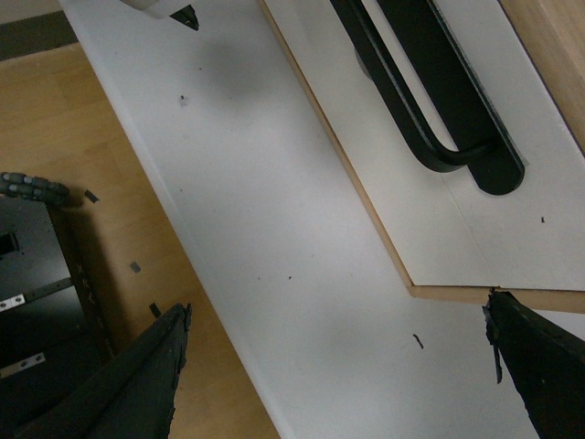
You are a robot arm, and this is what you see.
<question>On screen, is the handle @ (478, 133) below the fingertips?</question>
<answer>No.</answer>
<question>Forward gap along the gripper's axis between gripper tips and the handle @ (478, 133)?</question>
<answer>I'd say 97 millimetres.</answer>
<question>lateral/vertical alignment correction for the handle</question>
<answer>The move is 81 millimetres right and 21 millimetres up.</answer>
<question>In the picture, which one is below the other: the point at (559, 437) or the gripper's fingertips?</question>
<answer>The point at (559, 437) appears below the gripper's fingertips in the picture.</answer>
